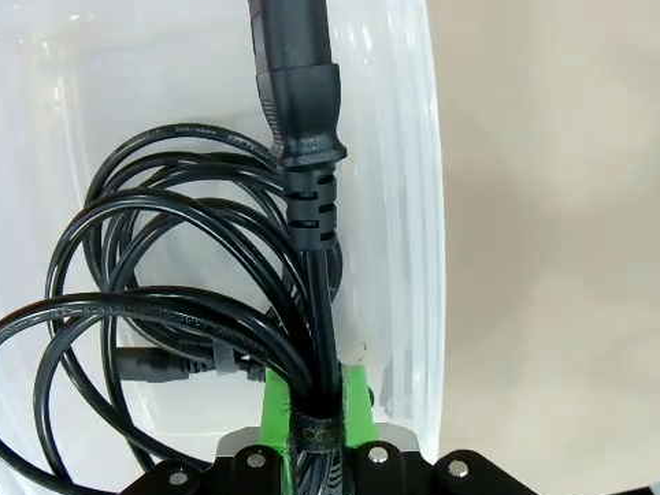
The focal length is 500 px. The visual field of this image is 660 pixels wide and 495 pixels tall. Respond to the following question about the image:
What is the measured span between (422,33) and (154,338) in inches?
7.98

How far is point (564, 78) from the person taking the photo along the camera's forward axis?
0.244 meters

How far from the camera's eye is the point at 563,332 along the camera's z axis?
303 millimetres

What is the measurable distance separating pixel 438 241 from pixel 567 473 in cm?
31.9

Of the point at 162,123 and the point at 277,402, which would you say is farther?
the point at 162,123

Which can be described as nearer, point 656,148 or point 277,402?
point 277,402

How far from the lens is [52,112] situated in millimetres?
231

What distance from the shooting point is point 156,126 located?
241mm

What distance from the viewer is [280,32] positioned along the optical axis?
0.097m

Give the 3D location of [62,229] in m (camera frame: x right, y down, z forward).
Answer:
(-0.150, -0.012, 0.251)

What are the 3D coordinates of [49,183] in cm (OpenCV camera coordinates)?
(-15.3, -3.6, 24.1)

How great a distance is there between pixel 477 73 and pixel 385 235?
0.333 feet

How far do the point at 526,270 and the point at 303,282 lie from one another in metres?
0.204

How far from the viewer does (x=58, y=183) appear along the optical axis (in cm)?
24.4

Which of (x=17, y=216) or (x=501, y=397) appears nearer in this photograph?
(x=17, y=216)

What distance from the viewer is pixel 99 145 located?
24.3 centimetres

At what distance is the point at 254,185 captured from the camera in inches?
9.10

